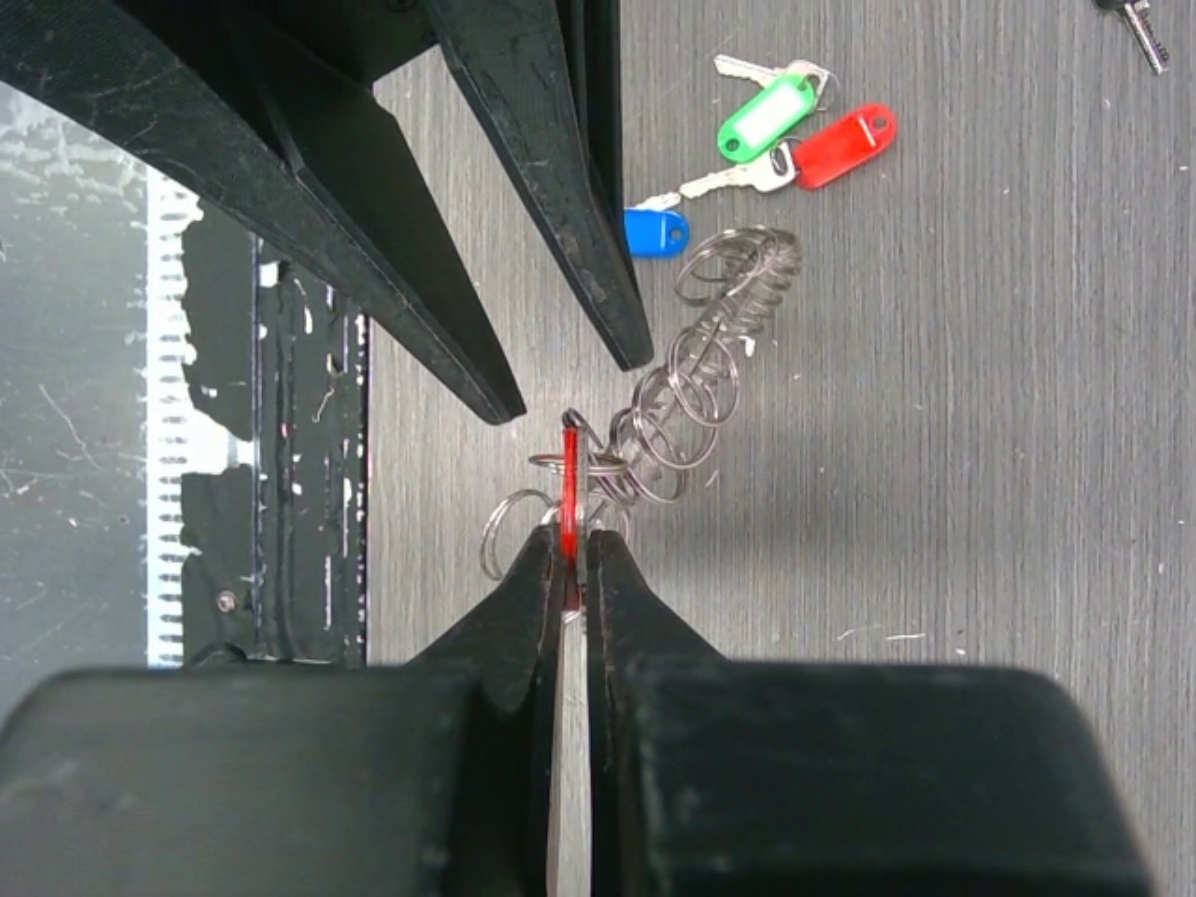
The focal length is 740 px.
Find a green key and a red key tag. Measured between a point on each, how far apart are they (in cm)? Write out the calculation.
Green key: pixel (787, 101), depth ≈ 33.3 cm
Red key tag: pixel (856, 139), depth ≈ 32.6 cm
Offset across the image ≈ 3.5 cm
Depth offset = 33.3 - 32.6 = 0.7 cm
Straight-line distance = √(offset across the image² + depth offset²) = √(3.5² + 0.7²) = 3.6 cm
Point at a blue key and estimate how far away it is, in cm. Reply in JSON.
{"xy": [658, 234], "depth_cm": 34.6}
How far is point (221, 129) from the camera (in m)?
0.102
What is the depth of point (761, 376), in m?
0.345
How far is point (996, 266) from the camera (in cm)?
32.6
